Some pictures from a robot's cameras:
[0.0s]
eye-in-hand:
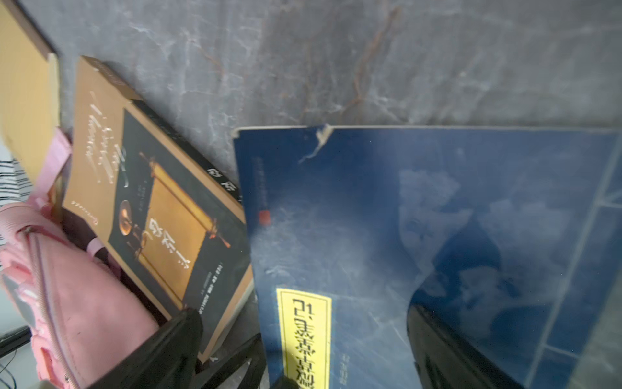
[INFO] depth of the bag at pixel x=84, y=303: 7.8 in
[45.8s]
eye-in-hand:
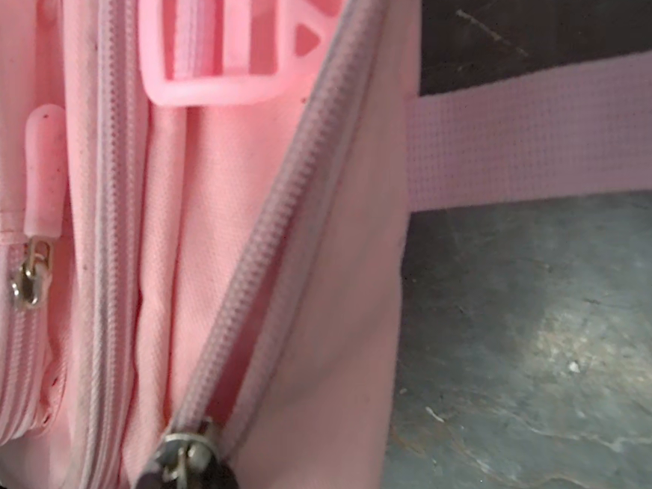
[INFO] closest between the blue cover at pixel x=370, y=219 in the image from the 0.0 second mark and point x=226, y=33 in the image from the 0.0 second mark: The blue cover at pixel x=370, y=219 in the image from the 0.0 second mark
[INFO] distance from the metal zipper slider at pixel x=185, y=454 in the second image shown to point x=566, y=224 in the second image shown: 4.9 in
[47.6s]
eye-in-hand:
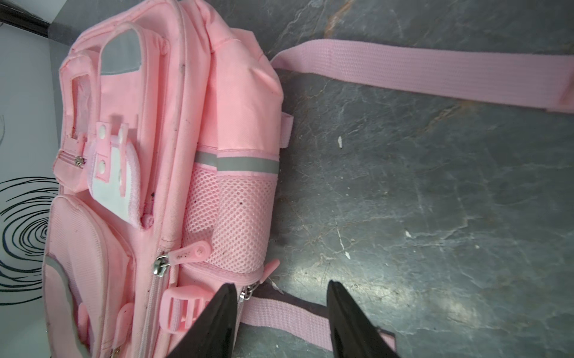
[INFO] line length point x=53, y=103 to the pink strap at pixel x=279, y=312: 32.7 in
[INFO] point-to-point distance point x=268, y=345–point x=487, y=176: 9.5 in
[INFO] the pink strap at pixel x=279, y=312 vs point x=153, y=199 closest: Point x=153, y=199
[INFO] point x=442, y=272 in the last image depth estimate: 5.4 in
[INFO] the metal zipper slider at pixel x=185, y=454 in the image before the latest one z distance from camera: 3.2 in
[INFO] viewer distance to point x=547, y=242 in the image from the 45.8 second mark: 6.6 in
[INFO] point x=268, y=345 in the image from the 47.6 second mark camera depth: 8.5 in
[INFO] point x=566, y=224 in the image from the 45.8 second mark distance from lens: 6.4 in
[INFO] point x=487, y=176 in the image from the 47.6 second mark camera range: 4.9 in
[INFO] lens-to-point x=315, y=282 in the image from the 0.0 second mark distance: 4.1 in
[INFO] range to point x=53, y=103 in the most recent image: 23.0 in
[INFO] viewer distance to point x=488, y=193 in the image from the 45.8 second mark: 6.7 in
